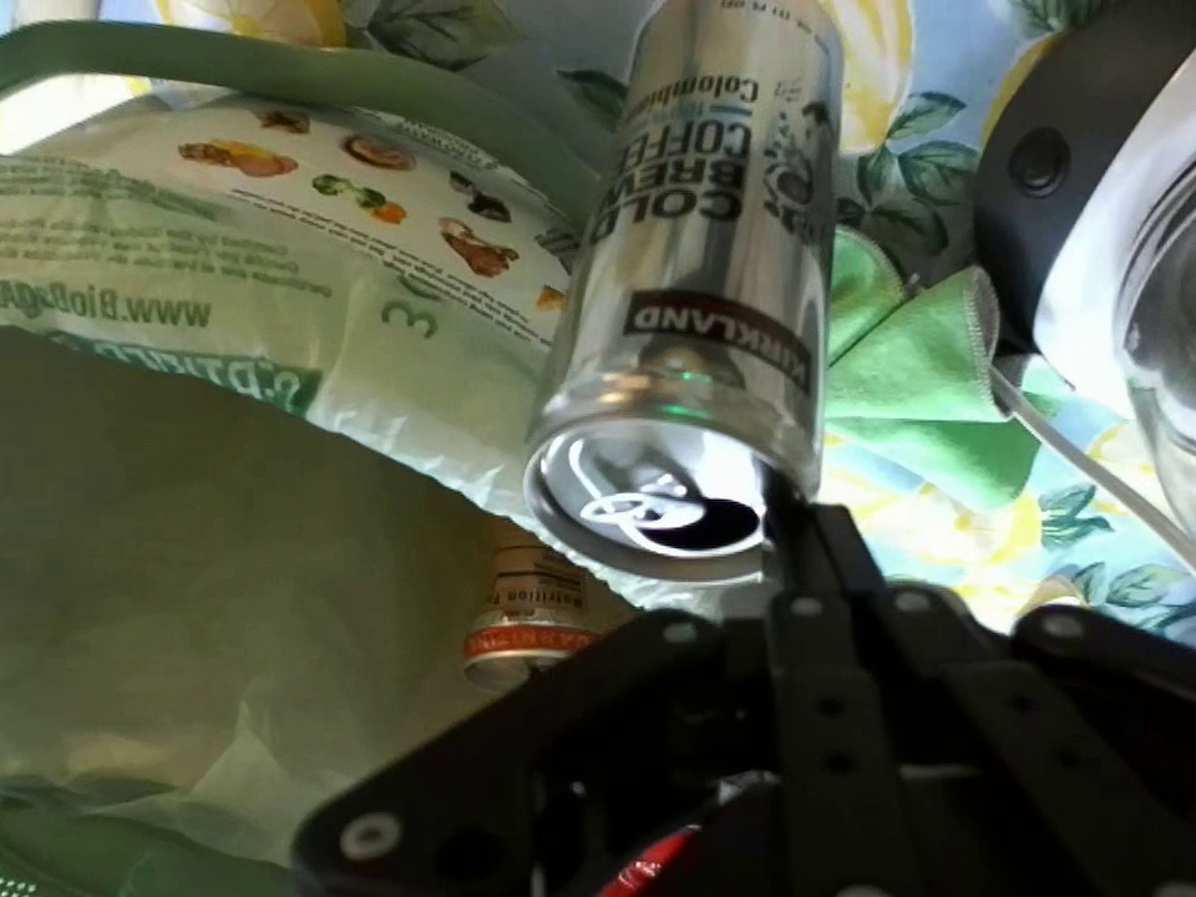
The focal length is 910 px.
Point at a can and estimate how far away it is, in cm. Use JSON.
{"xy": [673, 437], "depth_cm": 15.7}
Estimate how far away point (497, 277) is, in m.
0.277
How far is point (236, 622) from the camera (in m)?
0.315
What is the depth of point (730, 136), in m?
0.186
